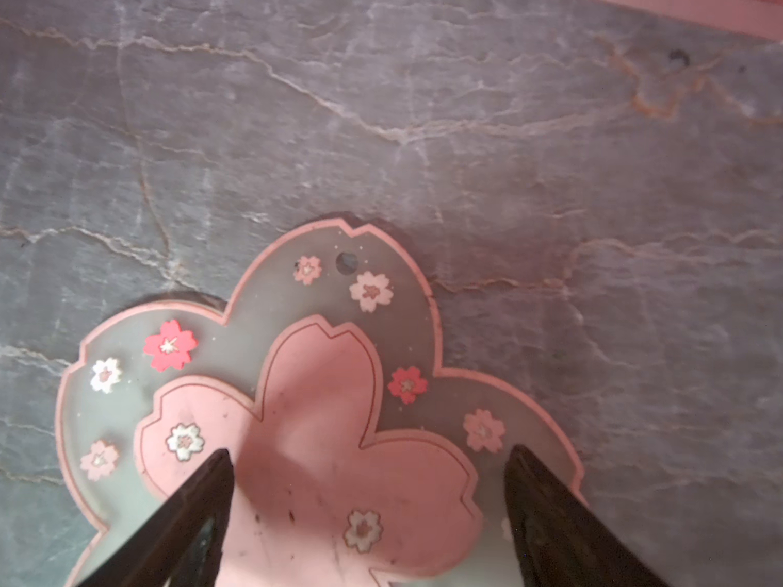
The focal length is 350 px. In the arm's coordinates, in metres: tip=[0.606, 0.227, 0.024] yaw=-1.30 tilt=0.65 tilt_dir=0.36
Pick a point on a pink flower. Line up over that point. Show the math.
Pink flower: at (170, 345)
Going straight down, the gripper lands at: (365, 468)
Error right in the picture: about -0.061 m
Error up in the picture: about 0.032 m
Picture right, in the arm's axes = (cos(yaw), sin(yaw)) = (cos(-1.30), sin(-1.30)) = (0.267, -0.964)
Picture up, in the arm's axes = (-sin(yaw), cos(yaw)) = (0.964, 0.267)
Move = error right * picture right + error up * picture up = -0.061 * (0.267, -0.964) + 0.032 * (0.964, 0.267) = (0.015, 0.067) m
Goal = tip + move = (0.606, 0.227) + (0.015, 0.067) = (0.621, 0.294) m
Distance to move = sqrt(0.015^2 + 0.067^2) = 0.069 m
Lined up already (within 0.02 m)? 0.069 >= 0.02, so no
